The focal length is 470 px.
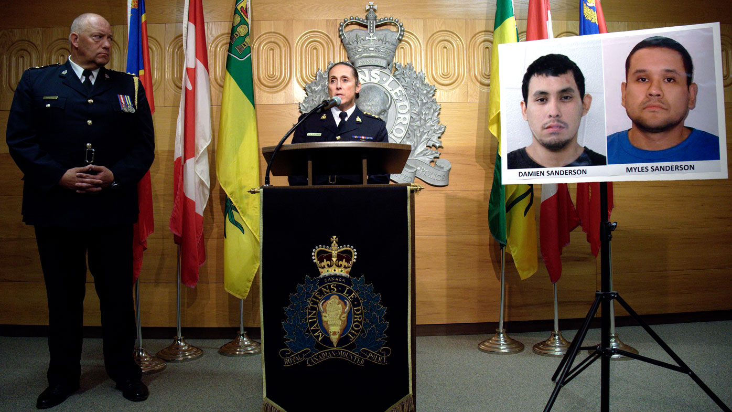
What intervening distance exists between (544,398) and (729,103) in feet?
9.69

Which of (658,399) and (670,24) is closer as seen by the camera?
(658,399)

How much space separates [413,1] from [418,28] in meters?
0.20

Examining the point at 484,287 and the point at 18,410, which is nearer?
the point at 18,410

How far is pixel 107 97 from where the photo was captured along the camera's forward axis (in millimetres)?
2271

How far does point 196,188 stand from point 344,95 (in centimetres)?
116

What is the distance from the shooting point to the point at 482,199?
3420 mm

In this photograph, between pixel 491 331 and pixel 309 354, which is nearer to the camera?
pixel 309 354

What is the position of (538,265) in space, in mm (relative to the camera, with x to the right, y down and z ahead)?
(1278, 443, 3453)

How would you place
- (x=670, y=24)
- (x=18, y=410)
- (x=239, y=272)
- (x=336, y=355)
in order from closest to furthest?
(x=336, y=355)
(x=18, y=410)
(x=239, y=272)
(x=670, y=24)

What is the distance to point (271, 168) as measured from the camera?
2.01 metres

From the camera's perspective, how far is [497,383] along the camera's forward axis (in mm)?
2428

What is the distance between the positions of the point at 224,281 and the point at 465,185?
1.82 metres

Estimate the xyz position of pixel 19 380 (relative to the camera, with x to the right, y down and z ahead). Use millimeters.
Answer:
(-1884, 950, 2531)

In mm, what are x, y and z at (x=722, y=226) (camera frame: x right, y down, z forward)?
(2768, 163, 3615)

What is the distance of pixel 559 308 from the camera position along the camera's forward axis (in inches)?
136

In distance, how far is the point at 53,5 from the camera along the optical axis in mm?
3424

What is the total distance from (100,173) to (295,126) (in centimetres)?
104

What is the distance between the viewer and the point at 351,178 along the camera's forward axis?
96.9 inches

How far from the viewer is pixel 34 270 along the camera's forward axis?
343 cm

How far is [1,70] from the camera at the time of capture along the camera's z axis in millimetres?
3445

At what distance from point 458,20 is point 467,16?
0.08 meters

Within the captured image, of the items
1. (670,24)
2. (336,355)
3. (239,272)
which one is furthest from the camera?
(670,24)
